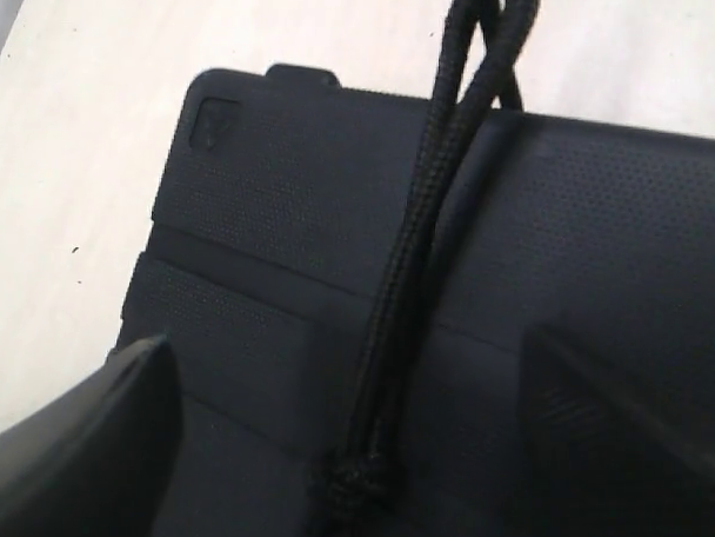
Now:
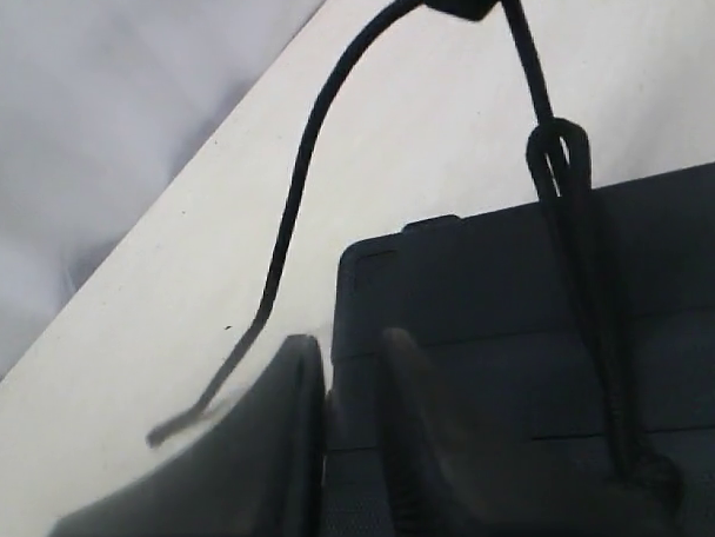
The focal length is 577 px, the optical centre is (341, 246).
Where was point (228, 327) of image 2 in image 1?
[75, 249]
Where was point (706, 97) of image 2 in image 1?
out of view
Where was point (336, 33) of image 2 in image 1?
out of view
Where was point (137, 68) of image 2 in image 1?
out of view
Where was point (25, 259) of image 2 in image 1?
out of view
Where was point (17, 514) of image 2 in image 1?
out of view
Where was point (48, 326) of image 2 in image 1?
out of view
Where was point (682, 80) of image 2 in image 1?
out of view
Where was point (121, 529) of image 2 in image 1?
on the gripper
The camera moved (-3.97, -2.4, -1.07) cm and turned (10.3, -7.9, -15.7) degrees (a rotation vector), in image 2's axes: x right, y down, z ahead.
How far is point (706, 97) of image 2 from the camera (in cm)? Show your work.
In image 1: out of view, so can't triangulate
Depth by eye ≈ 30.9 cm
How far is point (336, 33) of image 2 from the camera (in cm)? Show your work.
In image 1: out of view, so can't triangulate
Depth by eye ≈ 51.4 cm
